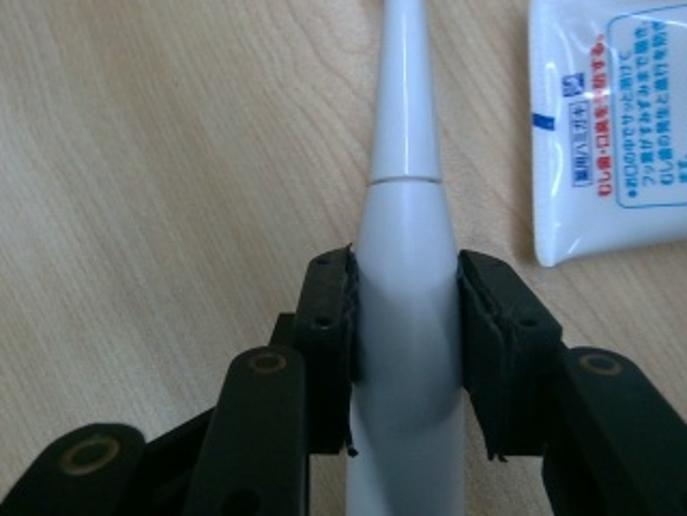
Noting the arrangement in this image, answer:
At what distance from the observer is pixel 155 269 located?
0.12 m

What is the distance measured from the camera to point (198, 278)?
4.63 inches

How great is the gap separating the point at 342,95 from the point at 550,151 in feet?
0.17

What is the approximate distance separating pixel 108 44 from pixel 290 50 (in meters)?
0.05

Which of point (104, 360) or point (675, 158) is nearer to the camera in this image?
point (675, 158)

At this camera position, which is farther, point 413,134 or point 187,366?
point 187,366

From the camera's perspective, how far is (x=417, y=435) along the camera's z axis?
0.281 ft

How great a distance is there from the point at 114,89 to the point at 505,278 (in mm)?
106

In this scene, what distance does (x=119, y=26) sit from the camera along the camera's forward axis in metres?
0.12

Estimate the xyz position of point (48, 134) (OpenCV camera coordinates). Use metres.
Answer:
(-0.075, -0.032, 0.121)

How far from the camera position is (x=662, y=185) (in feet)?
0.30

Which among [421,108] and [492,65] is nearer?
[421,108]

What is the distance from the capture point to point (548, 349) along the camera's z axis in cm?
7.0

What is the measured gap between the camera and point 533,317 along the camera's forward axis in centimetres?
7.3

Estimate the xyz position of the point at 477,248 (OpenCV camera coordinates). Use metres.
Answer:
(0.033, -0.002, 0.111)

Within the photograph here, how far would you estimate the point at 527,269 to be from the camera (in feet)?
0.36

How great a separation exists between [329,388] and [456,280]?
3.3cm

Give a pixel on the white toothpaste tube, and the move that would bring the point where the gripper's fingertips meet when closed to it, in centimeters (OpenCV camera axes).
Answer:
(677, 117), offset (5.5, -3.8, -1.9)
